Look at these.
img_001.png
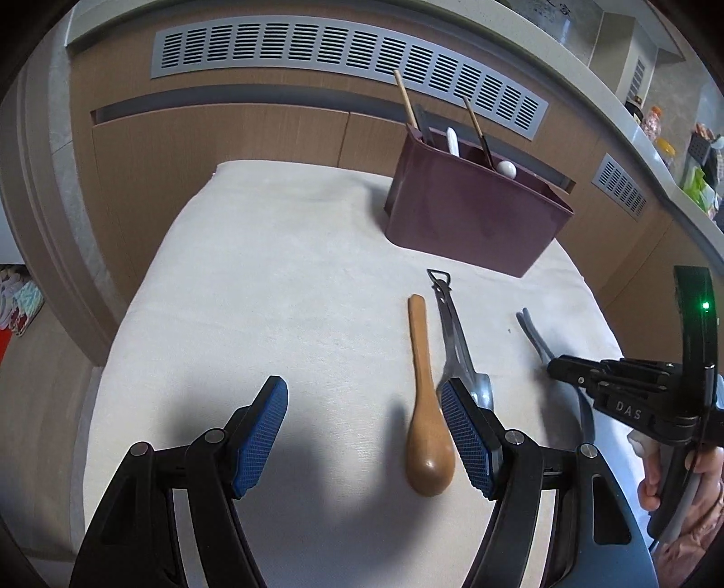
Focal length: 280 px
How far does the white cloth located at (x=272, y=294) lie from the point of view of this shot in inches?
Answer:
roughly 7.6 inches
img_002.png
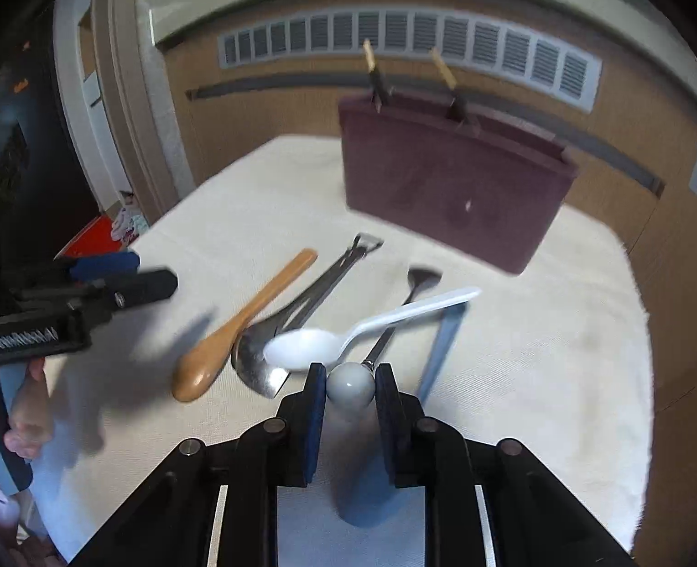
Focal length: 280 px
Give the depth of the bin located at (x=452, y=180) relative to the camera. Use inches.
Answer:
roughly 7.2 inches
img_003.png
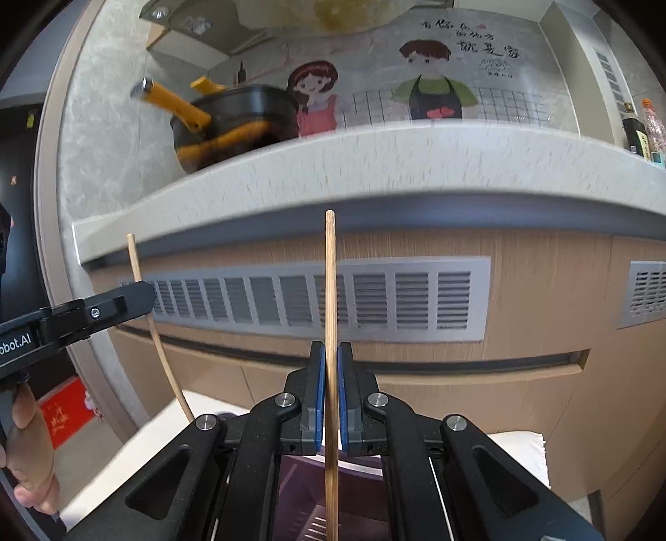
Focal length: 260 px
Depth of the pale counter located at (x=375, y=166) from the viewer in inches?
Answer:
roughly 6.8 inches
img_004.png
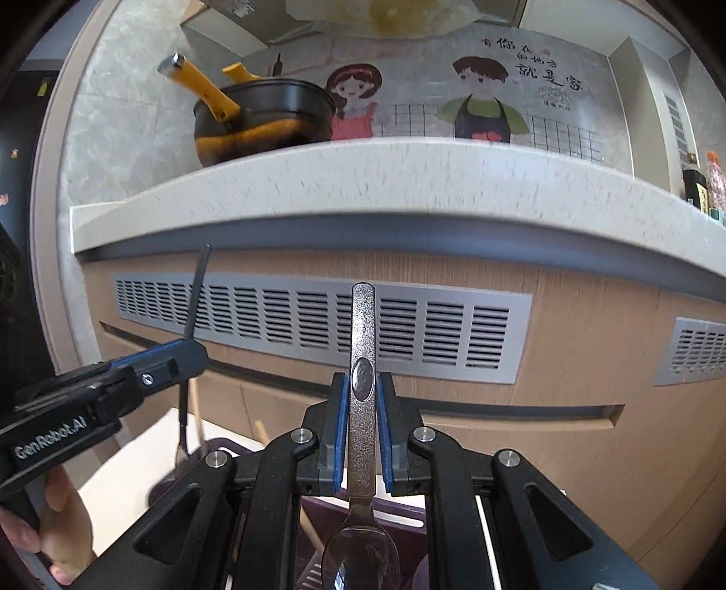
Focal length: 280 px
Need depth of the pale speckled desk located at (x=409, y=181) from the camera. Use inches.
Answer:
roughly 6.8 inches
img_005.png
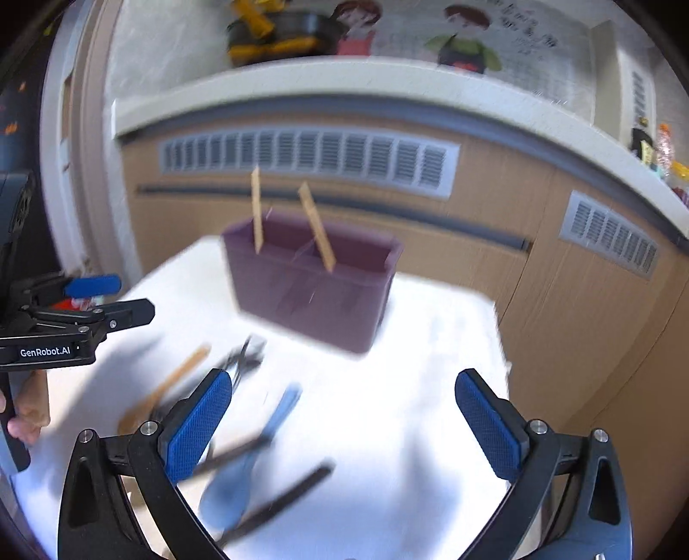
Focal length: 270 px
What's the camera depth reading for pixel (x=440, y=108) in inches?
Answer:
roughly 11.0 inches
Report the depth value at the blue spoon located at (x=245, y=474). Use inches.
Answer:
roughly 6.4 inches
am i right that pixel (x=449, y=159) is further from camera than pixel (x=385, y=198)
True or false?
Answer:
false
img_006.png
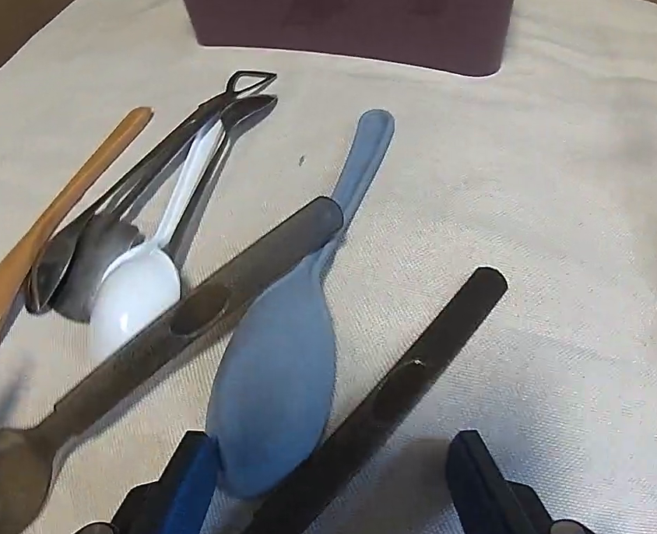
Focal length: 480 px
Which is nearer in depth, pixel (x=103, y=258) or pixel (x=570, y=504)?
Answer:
pixel (x=570, y=504)
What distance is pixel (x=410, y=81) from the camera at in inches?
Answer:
roughly 8.6 inches
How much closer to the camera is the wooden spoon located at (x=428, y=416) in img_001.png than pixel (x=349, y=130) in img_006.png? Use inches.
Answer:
1.9 inches
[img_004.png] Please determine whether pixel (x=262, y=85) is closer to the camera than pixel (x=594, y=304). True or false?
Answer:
false
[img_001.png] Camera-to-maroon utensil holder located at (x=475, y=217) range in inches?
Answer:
roughly 9.2 inches
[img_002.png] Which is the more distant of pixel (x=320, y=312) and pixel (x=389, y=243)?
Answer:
pixel (x=389, y=243)
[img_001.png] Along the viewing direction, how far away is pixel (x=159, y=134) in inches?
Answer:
roughly 10.7 inches
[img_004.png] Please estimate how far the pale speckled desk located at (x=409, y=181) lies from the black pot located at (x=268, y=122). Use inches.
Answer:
roughly 14.6 inches
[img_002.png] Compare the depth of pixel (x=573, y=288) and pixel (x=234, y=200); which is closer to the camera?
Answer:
pixel (x=573, y=288)
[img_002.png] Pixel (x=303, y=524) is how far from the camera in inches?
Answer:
roughly 3.9 inches
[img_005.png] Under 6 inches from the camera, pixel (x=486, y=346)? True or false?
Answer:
false
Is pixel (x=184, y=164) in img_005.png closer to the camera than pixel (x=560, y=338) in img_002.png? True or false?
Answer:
false
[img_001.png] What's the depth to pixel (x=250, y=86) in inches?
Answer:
roughly 10.3 inches
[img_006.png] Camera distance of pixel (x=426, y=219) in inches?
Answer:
roughly 6.5 inches
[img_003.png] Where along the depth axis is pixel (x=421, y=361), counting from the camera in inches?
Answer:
roughly 9.3 inches
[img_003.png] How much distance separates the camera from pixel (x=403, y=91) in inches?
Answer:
roughly 23.6 inches
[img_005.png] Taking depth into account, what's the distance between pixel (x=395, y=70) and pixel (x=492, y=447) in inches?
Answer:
roughly 15.1 inches
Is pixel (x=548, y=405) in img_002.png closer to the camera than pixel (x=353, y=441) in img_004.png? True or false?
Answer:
false
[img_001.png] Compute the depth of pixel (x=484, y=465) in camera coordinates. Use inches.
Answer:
roughly 2.7 inches
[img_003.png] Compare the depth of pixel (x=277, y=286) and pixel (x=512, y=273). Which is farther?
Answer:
pixel (x=277, y=286)
